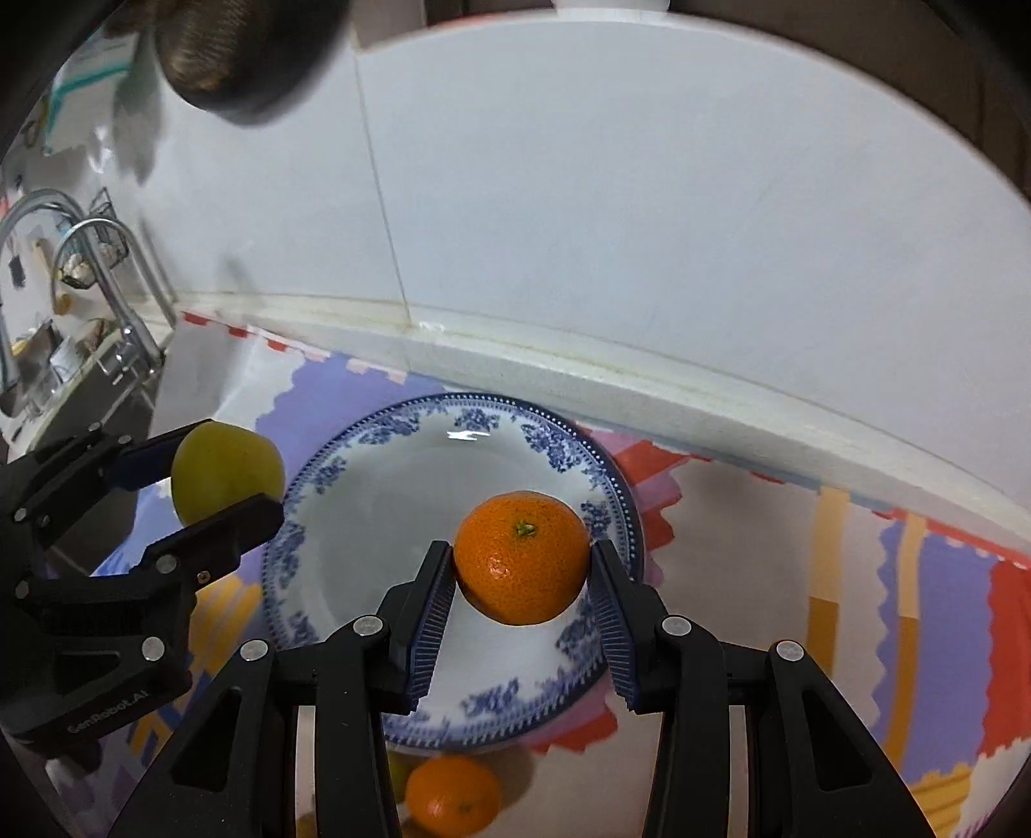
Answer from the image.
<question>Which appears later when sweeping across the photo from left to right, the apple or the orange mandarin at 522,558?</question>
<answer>The orange mandarin.</answer>
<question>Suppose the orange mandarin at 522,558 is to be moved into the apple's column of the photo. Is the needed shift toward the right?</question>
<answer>No.</answer>
